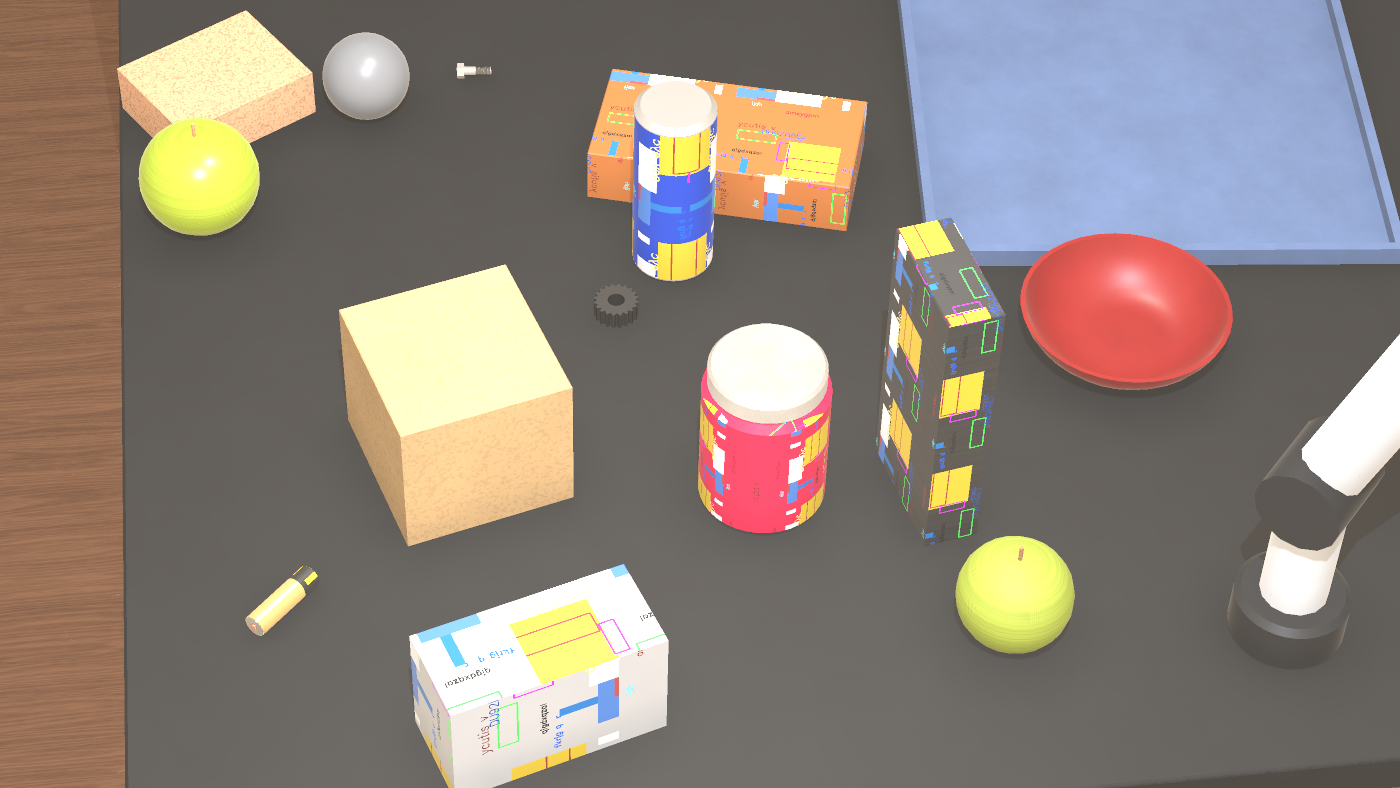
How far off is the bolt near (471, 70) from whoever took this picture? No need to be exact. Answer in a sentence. The bolt near (471, 70) lies at roughly 218 centimetres from the camera.
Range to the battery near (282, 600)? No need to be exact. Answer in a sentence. The z-distance from the camera to the battery near (282, 600) is 184 centimetres.
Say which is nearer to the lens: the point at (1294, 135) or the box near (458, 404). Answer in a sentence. Of the two, the point at (1294, 135) and the box near (458, 404), the one nearest the camera is the box near (458, 404).
